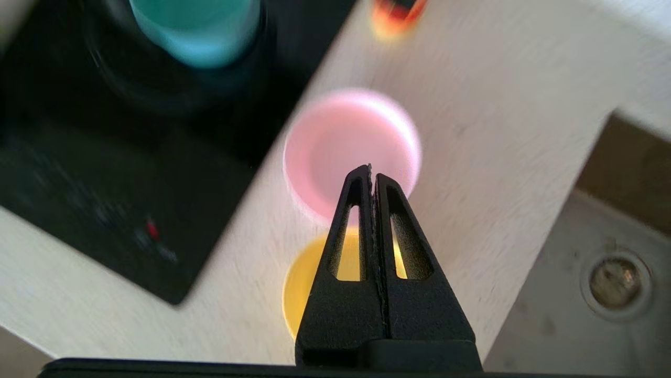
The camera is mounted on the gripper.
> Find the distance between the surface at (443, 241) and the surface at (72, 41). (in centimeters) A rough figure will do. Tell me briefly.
Straight-line distance, the surface at (443, 241) to the surface at (72, 41): 43 cm.
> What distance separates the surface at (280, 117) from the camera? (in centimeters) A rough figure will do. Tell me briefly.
The range from the camera to the surface at (280, 117) is 35 cm.
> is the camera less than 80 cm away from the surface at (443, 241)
yes
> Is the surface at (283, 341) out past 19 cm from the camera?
yes
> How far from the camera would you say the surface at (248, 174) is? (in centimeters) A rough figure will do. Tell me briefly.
The surface at (248, 174) is at a depth of 34 cm.
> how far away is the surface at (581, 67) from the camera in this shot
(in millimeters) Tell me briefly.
Measured from the camera, the surface at (581, 67) is 341 mm away.
